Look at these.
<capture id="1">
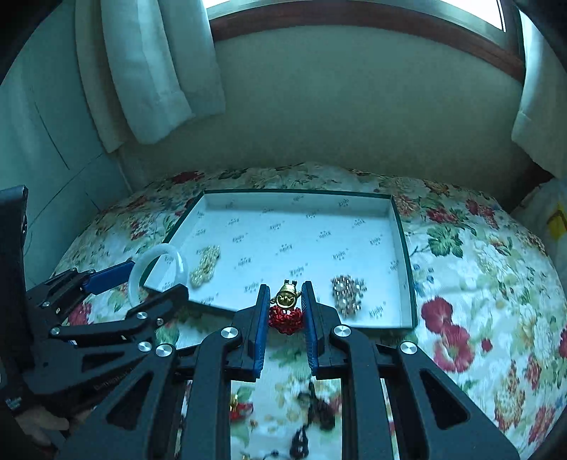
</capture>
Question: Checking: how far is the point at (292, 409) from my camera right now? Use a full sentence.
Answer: The z-distance from the camera to the point at (292, 409) is 15.6 cm.

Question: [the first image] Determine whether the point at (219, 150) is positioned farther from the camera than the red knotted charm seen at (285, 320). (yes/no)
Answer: yes

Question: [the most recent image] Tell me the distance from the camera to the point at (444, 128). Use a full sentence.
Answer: The point at (444, 128) is at a depth of 38.2 cm.

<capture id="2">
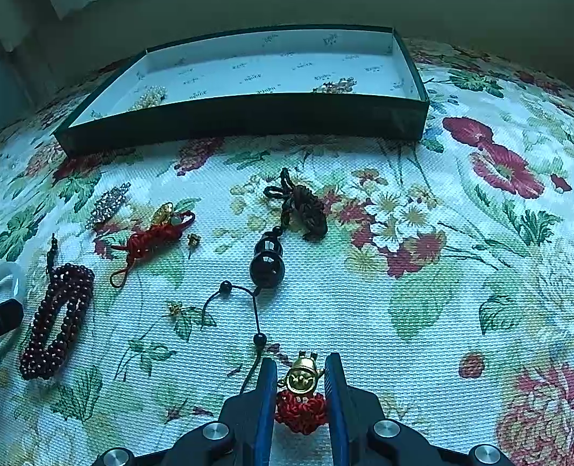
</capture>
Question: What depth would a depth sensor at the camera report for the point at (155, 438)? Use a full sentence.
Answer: In this image, the depth of the point at (155, 438) is roughly 11.6 cm.

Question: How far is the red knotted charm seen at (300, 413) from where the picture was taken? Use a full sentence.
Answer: The red knotted charm seen at (300, 413) lies at roughly 10.2 cm from the camera.

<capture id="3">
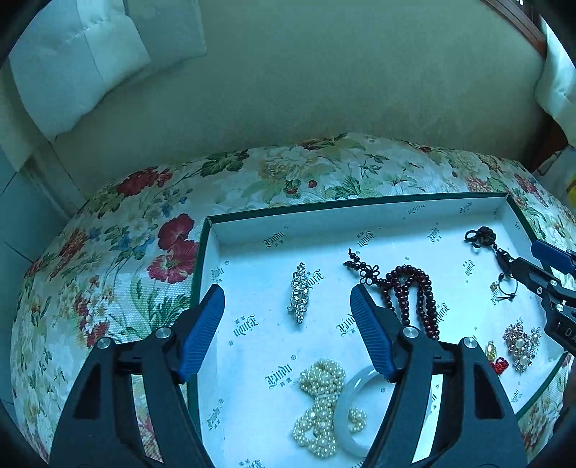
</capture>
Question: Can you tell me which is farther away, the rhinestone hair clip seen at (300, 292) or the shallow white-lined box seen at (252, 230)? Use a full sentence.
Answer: Given the rhinestone hair clip seen at (300, 292) and the shallow white-lined box seen at (252, 230), the farther one from the lens is the shallow white-lined box.

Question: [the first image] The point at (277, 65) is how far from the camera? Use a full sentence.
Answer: The camera is separated from the point at (277, 65) by 38.3 cm.

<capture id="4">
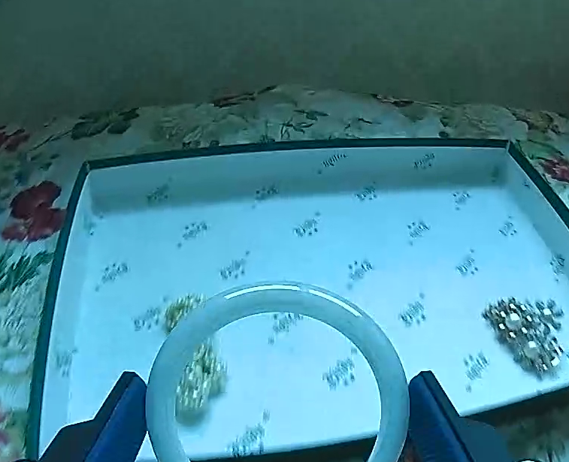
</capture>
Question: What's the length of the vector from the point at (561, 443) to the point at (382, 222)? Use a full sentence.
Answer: The real-world distance between the point at (561, 443) and the point at (382, 222) is approximately 18.5 cm.

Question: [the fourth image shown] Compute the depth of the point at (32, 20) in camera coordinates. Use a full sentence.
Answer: The photo places the point at (32, 20) at a depth of 42.3 cm.

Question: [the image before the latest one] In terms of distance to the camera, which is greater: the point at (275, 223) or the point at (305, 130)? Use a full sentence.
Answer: Measured from the camera, the farther of the point at (275, 223) and the point at (305, 130) is the point at (305, 130).

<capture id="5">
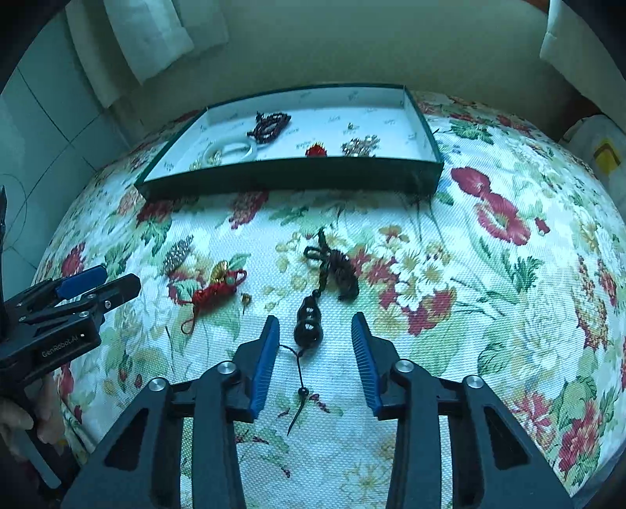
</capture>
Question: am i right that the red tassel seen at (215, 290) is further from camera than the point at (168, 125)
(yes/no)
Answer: no

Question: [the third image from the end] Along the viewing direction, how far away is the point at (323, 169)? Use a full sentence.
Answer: The range from the camera to the point at (323, 169) is 24.5 cm.

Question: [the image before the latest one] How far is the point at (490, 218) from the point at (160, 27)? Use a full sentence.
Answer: The distance of the point at (490, 218) from the point at (160, 27) is about 39.2 cm.

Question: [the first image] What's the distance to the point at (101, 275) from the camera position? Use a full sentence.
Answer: The camera sees the point at (101, 275) at a depth of 13.4 cm.

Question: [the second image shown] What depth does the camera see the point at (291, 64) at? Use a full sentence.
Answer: The distance between the lens and the point at (291, 64) is 33.9 cm.

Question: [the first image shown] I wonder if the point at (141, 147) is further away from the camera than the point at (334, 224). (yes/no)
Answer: yes

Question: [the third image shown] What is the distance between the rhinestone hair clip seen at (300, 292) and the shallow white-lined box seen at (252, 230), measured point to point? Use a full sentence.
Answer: The estimated distance from the shallow white-lined box seen at (252, 230) to the rhinestone hair clip seen at (300, 292) is 6.2 cm.

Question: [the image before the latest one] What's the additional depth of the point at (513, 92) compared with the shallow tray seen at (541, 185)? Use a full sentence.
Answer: With the shallow tray seen at (541, 185) set to zero depth, the point at (513, 92) sits at 28.4 cm.

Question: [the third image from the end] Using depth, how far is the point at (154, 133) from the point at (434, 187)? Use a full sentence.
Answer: distance from the point at (154, 133) to the point at (434, 187) is roughly 43.8 cm

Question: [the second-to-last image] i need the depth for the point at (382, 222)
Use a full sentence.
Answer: Along the camera's viewing axis, the point at (382, 222) is 31.4 cm out.

